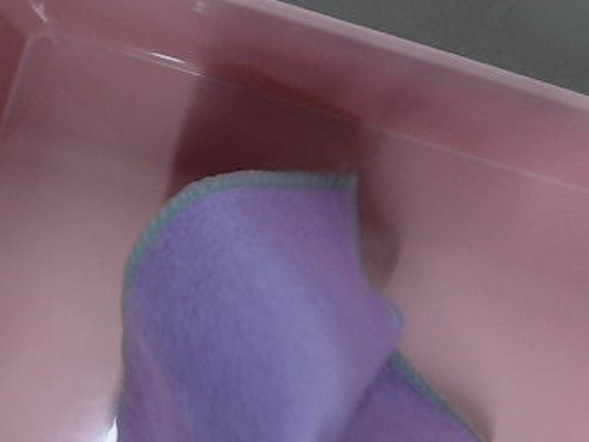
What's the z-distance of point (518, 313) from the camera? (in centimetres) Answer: 33.3
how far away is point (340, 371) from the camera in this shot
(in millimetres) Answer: 232
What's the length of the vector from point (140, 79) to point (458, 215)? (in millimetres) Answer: 140
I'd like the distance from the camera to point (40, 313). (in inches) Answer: 12.0
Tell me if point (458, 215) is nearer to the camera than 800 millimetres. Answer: yep
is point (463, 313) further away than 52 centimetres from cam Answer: nope
